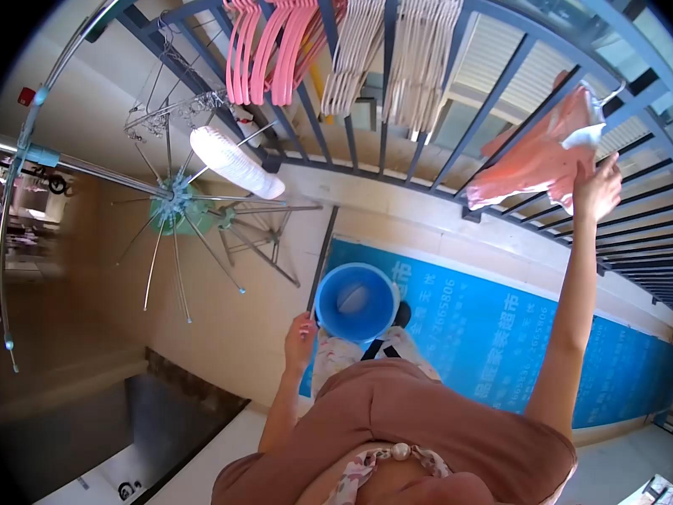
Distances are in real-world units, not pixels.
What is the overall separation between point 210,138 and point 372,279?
993 millimetres

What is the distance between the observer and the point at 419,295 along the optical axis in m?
1.271

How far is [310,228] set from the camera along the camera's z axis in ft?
4.509

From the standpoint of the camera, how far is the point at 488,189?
0.682 m

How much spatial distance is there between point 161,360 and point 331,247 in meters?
1.405

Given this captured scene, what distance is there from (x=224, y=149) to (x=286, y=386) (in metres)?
0.563

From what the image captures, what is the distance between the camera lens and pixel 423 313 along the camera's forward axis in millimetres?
1263

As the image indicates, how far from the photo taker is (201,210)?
732 mm

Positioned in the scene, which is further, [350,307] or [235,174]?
[350,307]

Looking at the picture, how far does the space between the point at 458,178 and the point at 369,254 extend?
0.720 metres

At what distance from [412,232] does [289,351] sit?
94.5 centimetres

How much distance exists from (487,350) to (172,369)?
1.988 m

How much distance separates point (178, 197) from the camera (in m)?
0.596

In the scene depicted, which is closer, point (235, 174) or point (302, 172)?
point (235, 174)

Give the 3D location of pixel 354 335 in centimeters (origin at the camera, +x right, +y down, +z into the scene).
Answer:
(7.9, 36.2, 109.7)

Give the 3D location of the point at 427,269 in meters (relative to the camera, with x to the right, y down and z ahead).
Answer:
(0.471, 0.087, 1.288)

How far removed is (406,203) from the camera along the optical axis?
1185 mm

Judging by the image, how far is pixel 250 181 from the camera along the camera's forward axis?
751 millimetres

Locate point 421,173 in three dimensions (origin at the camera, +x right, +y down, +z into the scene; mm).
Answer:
(439, -422, 1263)

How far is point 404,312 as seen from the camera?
127.5 centimetres
